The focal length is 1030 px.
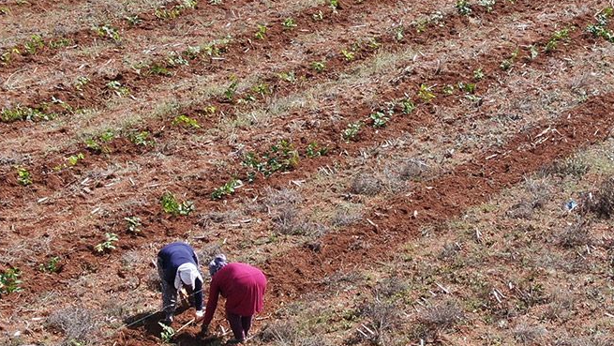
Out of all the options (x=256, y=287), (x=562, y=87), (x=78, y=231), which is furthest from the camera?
(x=562, y=87)

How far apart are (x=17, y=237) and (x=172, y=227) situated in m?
1.99

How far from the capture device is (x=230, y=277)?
1116 centimetres

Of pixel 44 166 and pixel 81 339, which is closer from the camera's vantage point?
pixel 81 339

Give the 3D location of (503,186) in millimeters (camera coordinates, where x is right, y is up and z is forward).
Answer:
(2779, -186, 14422)

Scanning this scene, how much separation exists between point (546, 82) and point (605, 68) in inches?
46.0

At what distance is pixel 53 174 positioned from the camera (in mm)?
15125

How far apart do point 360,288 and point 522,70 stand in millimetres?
6990

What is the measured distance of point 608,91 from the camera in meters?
16.9

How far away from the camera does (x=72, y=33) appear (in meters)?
19.4

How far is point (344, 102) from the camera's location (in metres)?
16.9

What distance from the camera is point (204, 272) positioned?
42.0 ft

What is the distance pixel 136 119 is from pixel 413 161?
4615mm

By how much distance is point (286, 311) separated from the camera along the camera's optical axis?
1213 cm

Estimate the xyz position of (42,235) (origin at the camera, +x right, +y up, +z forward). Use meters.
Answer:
(-3.45, -0.82, 13.75)

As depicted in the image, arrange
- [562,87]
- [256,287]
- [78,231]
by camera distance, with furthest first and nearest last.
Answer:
1. [562,87]
2. [78,231]
3. [256,287]

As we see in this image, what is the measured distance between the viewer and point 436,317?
1164 cm

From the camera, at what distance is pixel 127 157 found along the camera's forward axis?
51.4 feet

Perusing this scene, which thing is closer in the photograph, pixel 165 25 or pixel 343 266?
pixel 343 266

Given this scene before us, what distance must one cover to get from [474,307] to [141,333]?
3.83 metres

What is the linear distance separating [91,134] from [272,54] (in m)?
4.01

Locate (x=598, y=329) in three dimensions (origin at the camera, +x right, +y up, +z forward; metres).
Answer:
(3.26, -1.75, 11.35)

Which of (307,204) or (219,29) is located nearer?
(307,204)
